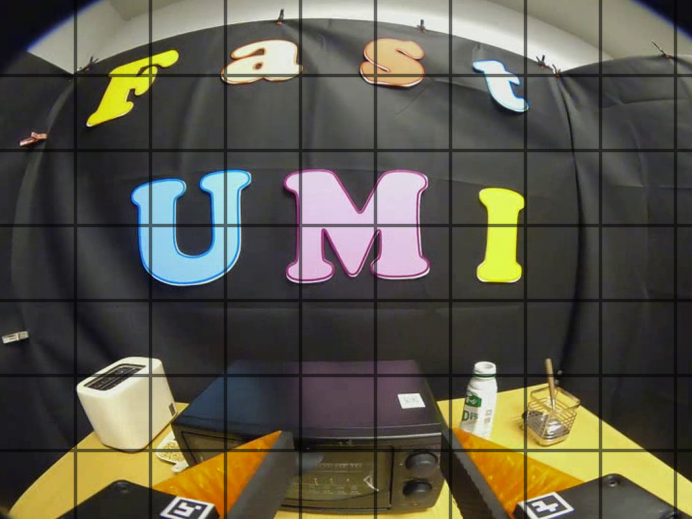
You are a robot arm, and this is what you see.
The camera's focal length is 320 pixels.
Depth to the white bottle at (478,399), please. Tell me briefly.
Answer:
43.3 cm or so.
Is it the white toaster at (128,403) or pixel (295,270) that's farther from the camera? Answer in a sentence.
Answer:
Pixel (295,270) is the more distant one.
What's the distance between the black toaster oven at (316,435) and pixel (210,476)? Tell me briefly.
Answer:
About 23.5 cm.
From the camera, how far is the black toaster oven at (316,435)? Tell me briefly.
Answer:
About 28.2 cm.
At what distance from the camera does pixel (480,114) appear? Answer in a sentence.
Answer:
Its depth is about 86.5 cm.
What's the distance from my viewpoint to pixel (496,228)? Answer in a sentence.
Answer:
Its depth is about 84.6 cm.
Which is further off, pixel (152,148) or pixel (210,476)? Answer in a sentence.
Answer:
Pixel (152,148) is further away.
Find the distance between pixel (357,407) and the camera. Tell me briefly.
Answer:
Depth: 34.2 cm.
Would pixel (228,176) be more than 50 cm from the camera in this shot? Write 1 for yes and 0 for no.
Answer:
1
